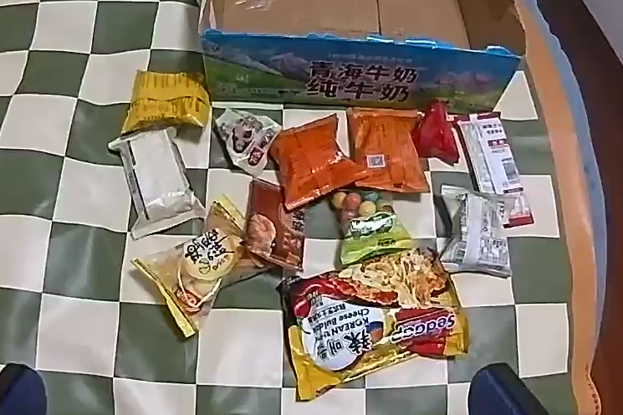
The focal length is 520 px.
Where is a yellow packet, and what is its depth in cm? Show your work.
Pixel: (165, 99)
Edge pixels: (130, 103), (210, 103)
Size in the image = 210 - 130 = 80 px
True size ~ 7.5 cm
Depth = focal length * true size / size in the image = 520 * 7.5 / 80 = 48.8 cm
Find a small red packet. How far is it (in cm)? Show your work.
Pixel: (436, 129)
Edge pixels: (428, 105), (440, 160)
Size in the image = sqrt((440 - 428)**2 + (160 - 105)**2) = 56 px
True size ~ 5.2 cm
Depth = focal length * true size / size in the image = 520 * 5.2 / 56 = 48.3 cm
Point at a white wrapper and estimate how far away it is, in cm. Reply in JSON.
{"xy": [158, 182], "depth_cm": 44.4}
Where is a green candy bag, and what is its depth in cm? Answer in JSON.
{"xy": [369, 235], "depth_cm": 42.7}
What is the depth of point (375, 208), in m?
0.439
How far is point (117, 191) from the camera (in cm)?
45.5
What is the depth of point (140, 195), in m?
0.442
